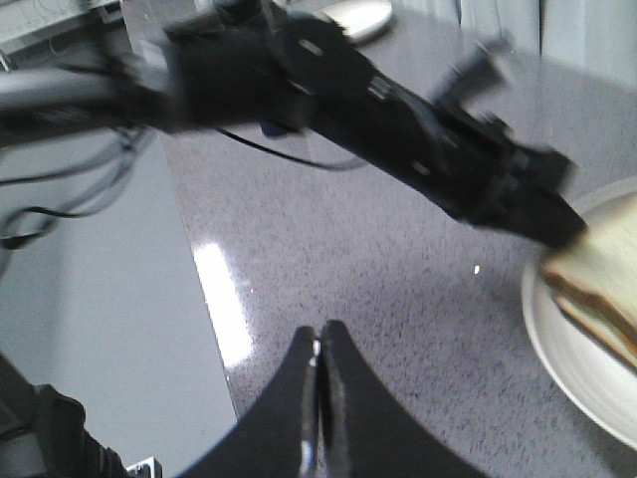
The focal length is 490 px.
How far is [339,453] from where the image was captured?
67 mm

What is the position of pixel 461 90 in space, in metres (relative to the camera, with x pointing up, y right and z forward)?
(0.089, 0.094, 0.319)

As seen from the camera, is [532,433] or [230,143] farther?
[230,143]

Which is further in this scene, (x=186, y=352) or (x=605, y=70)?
(x=186, y=352)

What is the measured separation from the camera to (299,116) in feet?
0.997

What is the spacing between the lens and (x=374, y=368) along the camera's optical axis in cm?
44.3

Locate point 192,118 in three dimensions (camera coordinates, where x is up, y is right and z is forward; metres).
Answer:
(0.063, -0.071, 0.284)

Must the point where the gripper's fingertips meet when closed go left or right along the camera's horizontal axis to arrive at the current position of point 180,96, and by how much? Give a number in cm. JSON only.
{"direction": "left", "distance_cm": 7.8}

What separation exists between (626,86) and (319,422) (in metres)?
0.760

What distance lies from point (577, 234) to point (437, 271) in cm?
18.0

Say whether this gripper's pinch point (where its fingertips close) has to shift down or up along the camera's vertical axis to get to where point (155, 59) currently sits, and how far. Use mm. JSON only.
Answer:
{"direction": "up", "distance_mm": 125}

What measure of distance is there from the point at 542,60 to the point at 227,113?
0.680 metres

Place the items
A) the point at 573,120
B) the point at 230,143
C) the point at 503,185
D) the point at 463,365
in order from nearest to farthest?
1. the point at 503,185
2. the point at 463,365
3. the point at 573,120
4. the point at 230,143

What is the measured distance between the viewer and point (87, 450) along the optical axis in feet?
1.456

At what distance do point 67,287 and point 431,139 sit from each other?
2.138 metres

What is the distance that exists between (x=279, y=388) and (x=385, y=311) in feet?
1.368

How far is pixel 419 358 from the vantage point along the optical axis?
0.439m

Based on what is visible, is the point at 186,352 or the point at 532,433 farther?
the point at 186,352

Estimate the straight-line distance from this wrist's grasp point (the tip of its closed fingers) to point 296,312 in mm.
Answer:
407

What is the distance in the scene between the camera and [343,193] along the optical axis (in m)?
0.660

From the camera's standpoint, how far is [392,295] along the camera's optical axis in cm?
50.3

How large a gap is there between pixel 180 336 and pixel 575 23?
1.479 meters

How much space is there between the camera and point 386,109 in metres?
0.303

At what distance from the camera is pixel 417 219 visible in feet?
1.916

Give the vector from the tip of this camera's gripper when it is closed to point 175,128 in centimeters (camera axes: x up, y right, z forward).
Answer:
(9.0, -8.5, 17.2)

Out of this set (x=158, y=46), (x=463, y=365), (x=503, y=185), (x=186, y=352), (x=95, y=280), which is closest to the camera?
(x=158, y=46)

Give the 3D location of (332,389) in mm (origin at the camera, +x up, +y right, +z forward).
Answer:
(-28, 3, 84)
